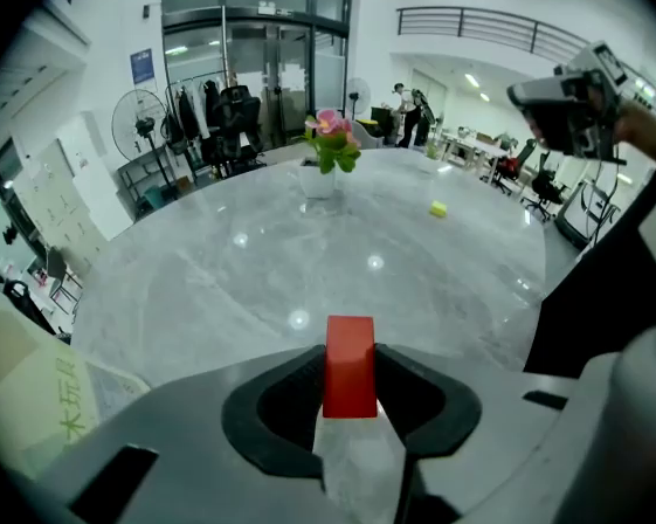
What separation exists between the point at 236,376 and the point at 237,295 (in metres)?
0.094

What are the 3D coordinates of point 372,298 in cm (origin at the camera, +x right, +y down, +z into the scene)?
(5.2, 4.3, 20.0)

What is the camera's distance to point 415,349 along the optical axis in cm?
15.8

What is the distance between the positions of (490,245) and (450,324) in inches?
8.58

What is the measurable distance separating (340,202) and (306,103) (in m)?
4.173

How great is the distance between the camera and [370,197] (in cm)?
35.2

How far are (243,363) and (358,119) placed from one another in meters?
4.605

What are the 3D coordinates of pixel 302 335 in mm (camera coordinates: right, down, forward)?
(-27, 75, 175)

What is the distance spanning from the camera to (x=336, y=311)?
0.191 metres

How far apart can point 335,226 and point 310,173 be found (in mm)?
112

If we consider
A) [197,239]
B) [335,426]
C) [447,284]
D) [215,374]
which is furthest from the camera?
[197,239]

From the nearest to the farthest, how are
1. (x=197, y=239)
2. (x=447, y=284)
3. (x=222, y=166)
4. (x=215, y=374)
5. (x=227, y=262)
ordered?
(x=215, y=374), (x=447, y=284), (x=227, y=262), (x=197, y=239), (x=222, y=166)

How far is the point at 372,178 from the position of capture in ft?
1.363

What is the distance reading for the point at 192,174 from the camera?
91.88 inches

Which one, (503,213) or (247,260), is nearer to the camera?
(247,260)

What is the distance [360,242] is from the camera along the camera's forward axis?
262 millimetres

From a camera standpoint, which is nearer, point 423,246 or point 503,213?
point 423,246

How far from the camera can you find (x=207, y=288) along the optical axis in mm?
213

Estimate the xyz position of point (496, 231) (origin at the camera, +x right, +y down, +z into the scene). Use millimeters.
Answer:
(368, -70, 287)

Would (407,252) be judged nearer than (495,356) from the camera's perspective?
No

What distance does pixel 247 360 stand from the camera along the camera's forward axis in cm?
15.8

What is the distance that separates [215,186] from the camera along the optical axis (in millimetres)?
416

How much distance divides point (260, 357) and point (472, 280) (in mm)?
292
